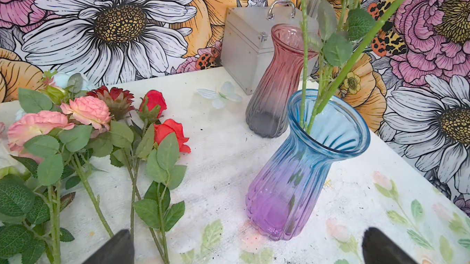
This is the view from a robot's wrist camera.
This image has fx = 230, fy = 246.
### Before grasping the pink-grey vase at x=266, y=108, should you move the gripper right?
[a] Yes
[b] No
[a]

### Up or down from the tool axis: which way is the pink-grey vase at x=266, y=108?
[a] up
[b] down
[b]

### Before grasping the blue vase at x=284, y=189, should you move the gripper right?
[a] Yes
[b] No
[a]

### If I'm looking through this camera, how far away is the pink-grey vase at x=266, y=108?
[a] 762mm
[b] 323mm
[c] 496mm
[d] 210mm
[c]

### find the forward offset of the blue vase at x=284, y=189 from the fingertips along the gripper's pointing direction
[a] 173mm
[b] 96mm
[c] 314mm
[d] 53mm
[a]

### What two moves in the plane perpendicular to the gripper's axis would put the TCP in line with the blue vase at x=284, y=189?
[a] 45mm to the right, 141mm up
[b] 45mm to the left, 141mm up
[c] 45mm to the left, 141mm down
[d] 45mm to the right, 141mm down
[d]

